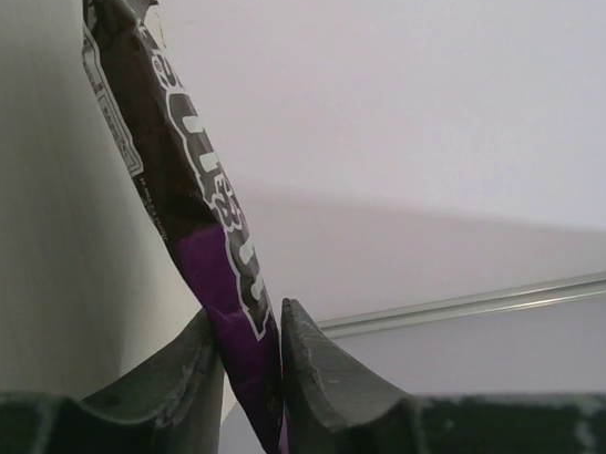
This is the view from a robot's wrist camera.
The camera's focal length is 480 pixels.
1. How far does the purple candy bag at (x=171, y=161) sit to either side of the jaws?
1.7 cm to the left
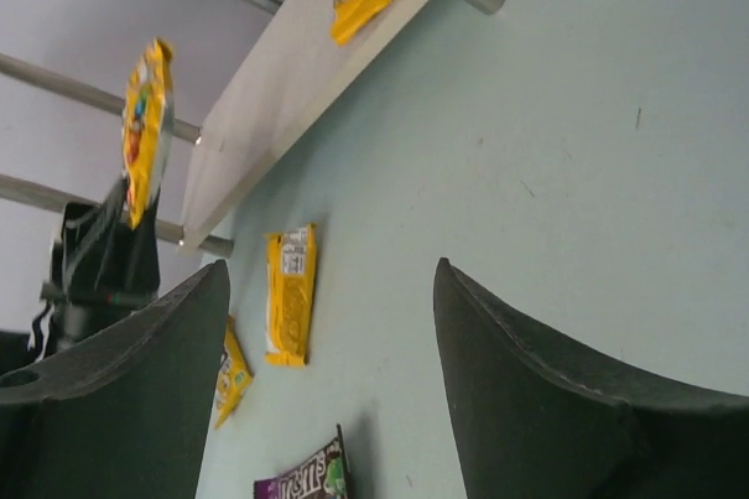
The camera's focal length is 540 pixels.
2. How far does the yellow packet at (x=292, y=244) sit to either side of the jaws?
3.5 cm to the left
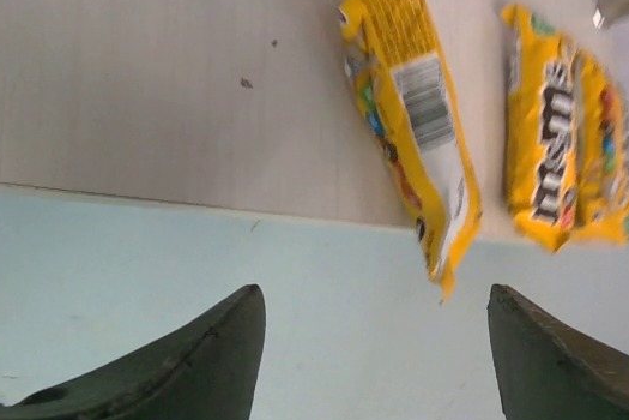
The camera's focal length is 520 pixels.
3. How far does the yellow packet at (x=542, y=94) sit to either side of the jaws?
8.3 cm to the right
